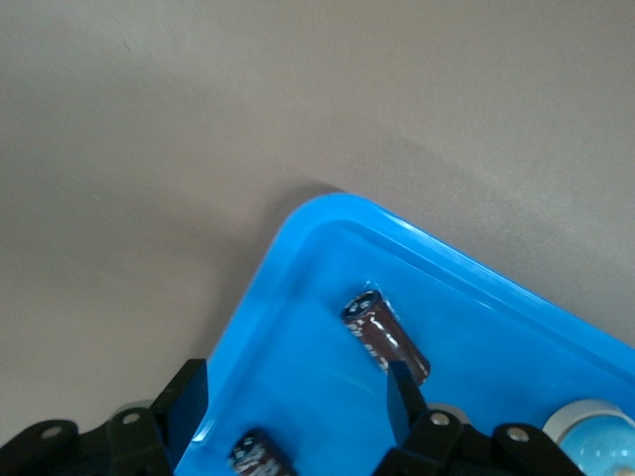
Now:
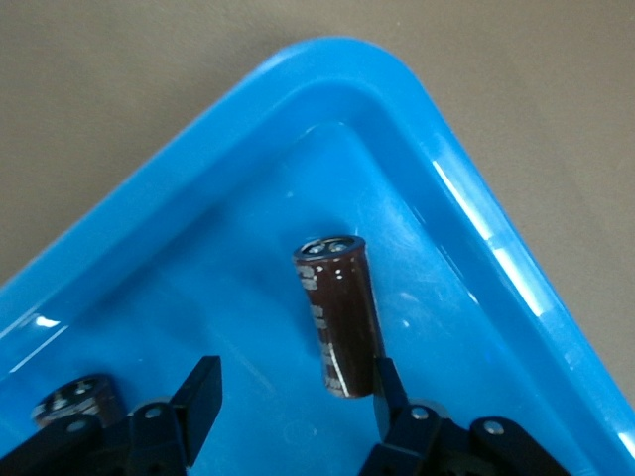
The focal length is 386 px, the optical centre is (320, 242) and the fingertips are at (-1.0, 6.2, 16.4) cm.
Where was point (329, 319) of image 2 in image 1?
[377, 349]
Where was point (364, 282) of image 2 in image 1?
[390, 317]
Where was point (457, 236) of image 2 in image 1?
[436, 269]
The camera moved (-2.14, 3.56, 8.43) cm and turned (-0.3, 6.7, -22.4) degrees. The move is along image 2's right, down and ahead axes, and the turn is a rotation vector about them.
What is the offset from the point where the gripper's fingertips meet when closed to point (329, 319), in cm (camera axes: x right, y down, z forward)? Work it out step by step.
In image 1: (377, 349)
Lens distortion: small
Corrected for the turn = (377, 349) rotated by (0.3, -6.7, 22.4) degrees = (288, 351)
Parallax in x = 288 - 329 = -41 px
Pixels from centre = 288 - 320 = -32 px
Depth = (focal length × move right - pixels from centre × move ahead) / parallax = (386 × (-2.14) - (-32) × 8.43) / (-41) = (-826.04 - (-269.76)) / (-41) = -556.28 / (-41) = 13.6 cm
Right of the camera = (x - centre x) × depth / focal length = (329 - 320) × 13.6 / 386 = 0.3 cm
Down from the camera = (y - centre y) × depth / focal length = (319 - 242) × 13.6 / 386 = 2.7 cm
Offset = (right, down, depth) - fingertips = (0.3, 2.7, 13.6) - (-1.0, 6.2, 16.4) = (1.3, -3.5, -2.8) cm
Between the fingers? no
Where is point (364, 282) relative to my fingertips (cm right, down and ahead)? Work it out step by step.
In image 1: (390, 317)
Lens distortion: small
Corrected for the turn = (390, 317) rotated by (0.3, -6.7, 22.4) degrees = (312, 326)
Parallax in x = 312 - 364 = -52 px
Pixels from centre = 312 - 320 = -8 px
Depth = (focal length × move right - pixels from centre × move ahead) / parallax = (386 × (-2.14) - (-8) × 8.43) / (-52) = (-826.04 - (-67.44)) / (-52) = -758.6 / (-52) = 14.6 cm
Right of the camera = (x - centre x) × depth / focal length = (364 - 320) × 14.6 / 386 = 1.7 cm
Down from the camera = (y - centre y) × depth / focal length = (282 - 242) × 14.6 / 386 = 1.5 cm
Offset = (right, down, depth) - fingertips = (1.7, 1.5, 14.6) - (-1.0, 6.2, 16.4) = (2.7, -4.7, -1.8) cm
Between the fingers? no
